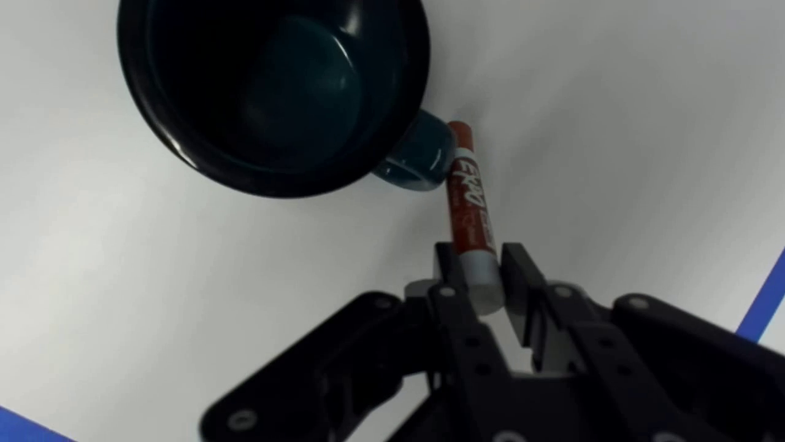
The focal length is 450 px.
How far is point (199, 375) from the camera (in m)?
0.246
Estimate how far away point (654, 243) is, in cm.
31.6
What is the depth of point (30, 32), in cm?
21.6
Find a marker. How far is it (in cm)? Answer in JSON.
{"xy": [471, 202], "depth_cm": 19.5}
